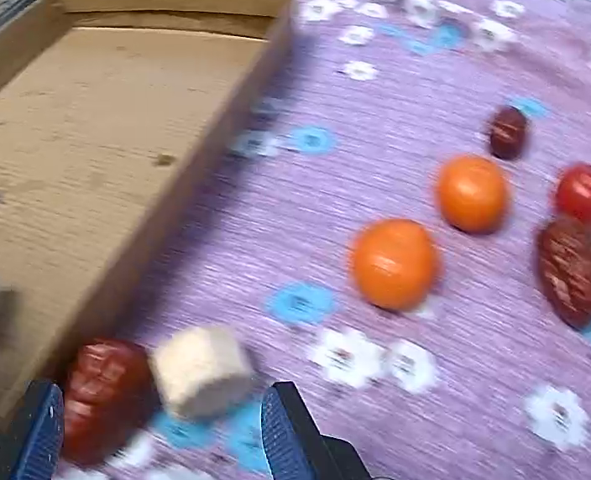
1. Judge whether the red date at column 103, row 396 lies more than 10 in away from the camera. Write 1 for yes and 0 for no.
0
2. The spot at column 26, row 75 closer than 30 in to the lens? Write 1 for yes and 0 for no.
1
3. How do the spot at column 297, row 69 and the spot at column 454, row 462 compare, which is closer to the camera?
the spot at column 454, row 462
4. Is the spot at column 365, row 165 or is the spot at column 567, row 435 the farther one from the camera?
the spot at column 365, row 165
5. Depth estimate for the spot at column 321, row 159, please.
10.0 in
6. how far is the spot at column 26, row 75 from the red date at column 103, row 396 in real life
11.1 in
